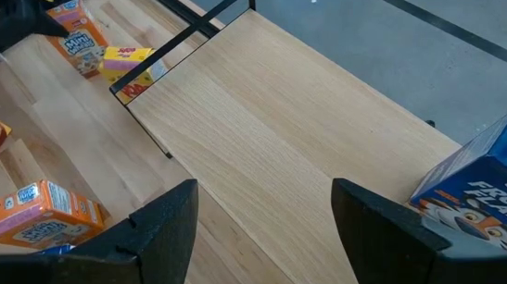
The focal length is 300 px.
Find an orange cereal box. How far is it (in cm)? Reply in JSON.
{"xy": [82, 45], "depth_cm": 49.5}
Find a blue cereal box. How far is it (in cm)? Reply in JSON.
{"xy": [472, 194], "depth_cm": 17.9}
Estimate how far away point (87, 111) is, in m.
0.524
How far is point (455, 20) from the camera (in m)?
1.612
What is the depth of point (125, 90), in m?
0.432
